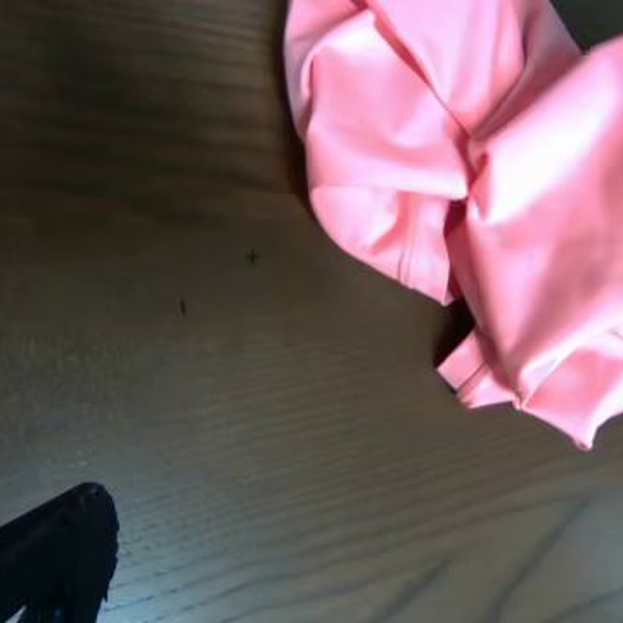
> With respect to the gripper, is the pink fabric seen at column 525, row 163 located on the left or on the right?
right
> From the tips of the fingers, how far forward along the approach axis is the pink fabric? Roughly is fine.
19cm
